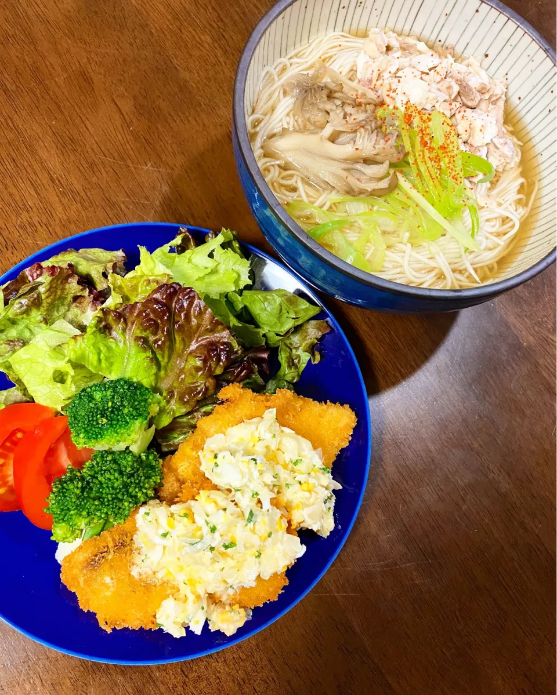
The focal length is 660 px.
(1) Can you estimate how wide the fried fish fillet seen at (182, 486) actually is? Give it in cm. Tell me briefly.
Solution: 9.4 centimeters
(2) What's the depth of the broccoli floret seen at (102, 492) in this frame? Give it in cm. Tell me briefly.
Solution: The broccoli floret seen at (102, 492) sits about 34.5 centimeters away.
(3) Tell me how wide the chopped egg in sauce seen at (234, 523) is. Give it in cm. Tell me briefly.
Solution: My estimate is 5.8 centimeters.
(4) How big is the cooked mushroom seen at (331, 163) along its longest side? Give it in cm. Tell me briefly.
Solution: Around 7.5 centimeters long.
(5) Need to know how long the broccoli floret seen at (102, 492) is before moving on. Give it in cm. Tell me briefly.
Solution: About 6.5 centimeters, I think.
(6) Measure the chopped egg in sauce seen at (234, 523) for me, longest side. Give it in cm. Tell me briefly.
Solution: Roughly 12.1 centimeters at its longest.
